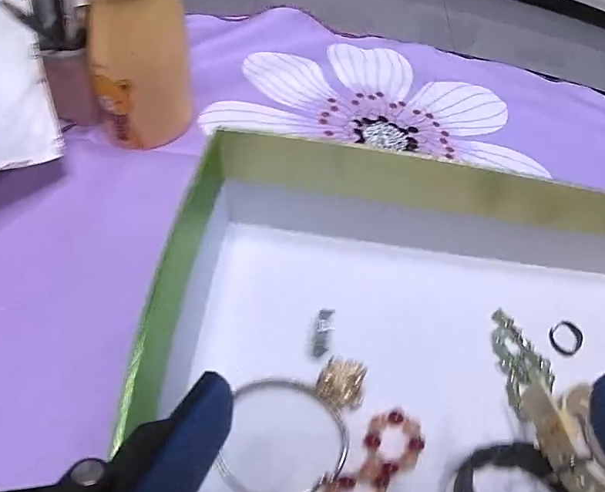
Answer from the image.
**Question:** The surface at (x=152, y=30): less than 20 inches from camera? Yes or no?
**Answer:** Yes.

**Question:** Say the depth of the surface at (x=150, y=318). Give it in inches. Tell me briefly.
**Answer:** Looking through the camera, the surface at (x=150, y=318) is about 6.5 inches away.

**Question:** Does the camera see the surface at (x=595, y=149) at a greater distance than the surface at (x=556, y=355)? Yes or no?
**Answer:** Yes.

**Question:** How far away from the viewer does the surface at (x=214, y=293) sit? Give it in inches. Tell me briefly.
**Answer:** In this image, the depth of the surface at (x=214, y=293) is roughly 9.8 inches.

**Question:** What distance is the surface at (x=219, y=106) from the camera at? Give it in inches. Tell me briefly.
**Answer:** The range from the camera to the surface at (x=219, y=106) is 13.5 inches.

**Question:** I'd like the distance from the camera to the surface at (x=129, y=379). Give it in inches. Tell me briefly.
**Answer:** The camera is separated from the surface at (x=129, y=379) by 5.9 inches.

**Question:** Could you work out the distance between the surface at (x=556, y=355) and the surface at (x=152, y=30)? Give it in inches. Tell me briefly.
**Answer:** A string stretched from the surface at (x=556, y=355) to the surface at (x=152, y=30) would measure 11.9 inches.

